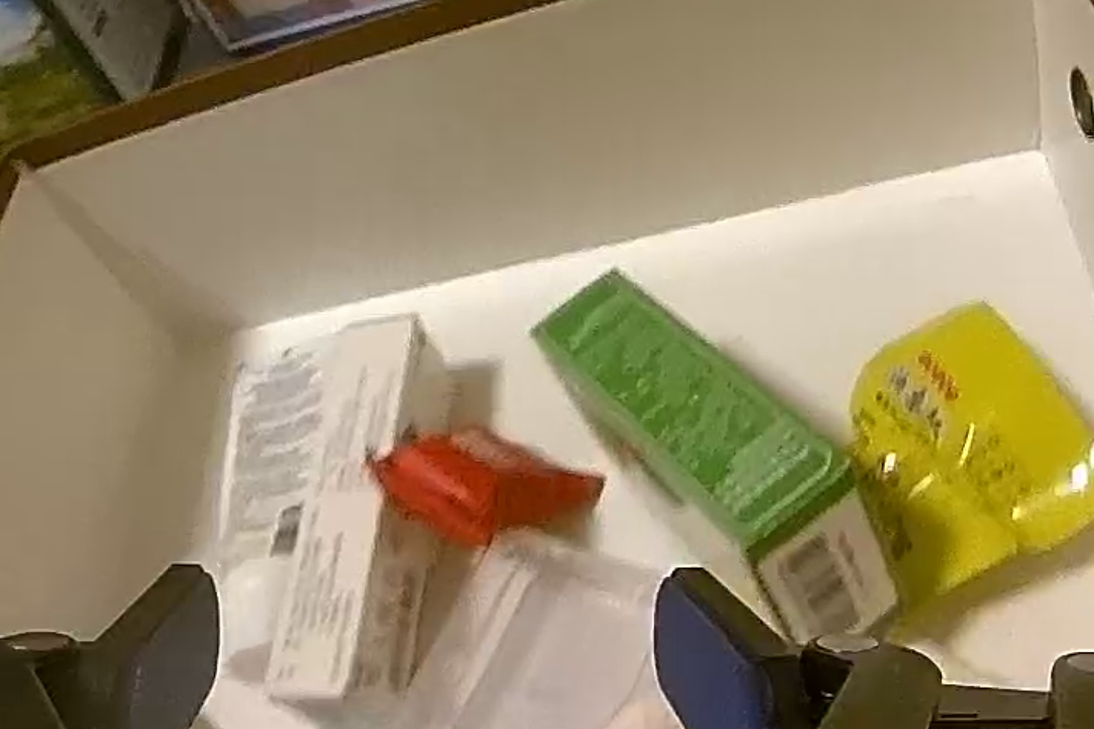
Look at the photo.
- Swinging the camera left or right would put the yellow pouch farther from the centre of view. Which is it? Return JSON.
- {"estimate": "left"}
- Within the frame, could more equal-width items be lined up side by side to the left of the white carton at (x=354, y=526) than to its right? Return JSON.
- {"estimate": "no"}
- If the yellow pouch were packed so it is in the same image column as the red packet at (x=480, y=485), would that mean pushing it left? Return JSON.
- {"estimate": "yes"}
